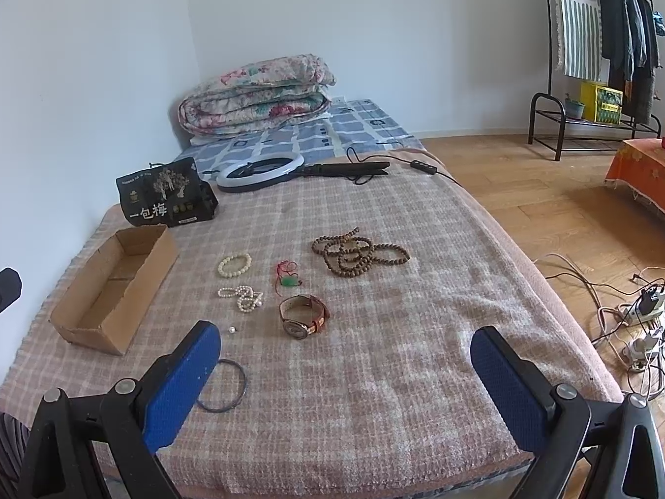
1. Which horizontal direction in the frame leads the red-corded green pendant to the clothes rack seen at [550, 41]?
right
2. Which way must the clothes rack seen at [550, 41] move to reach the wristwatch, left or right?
left
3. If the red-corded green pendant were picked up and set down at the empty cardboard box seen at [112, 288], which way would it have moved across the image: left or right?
left
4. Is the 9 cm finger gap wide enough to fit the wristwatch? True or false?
true
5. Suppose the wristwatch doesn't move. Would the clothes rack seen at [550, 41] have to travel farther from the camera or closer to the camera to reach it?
closer
